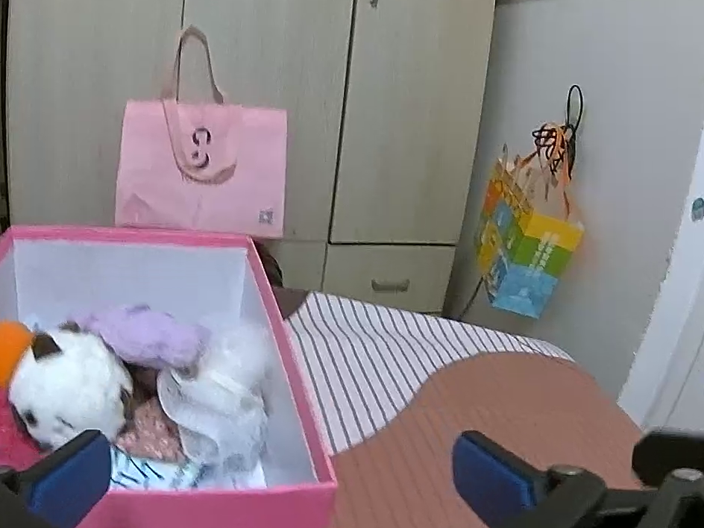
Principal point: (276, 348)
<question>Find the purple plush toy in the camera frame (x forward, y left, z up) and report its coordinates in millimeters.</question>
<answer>(325, 74, -19)</answer>
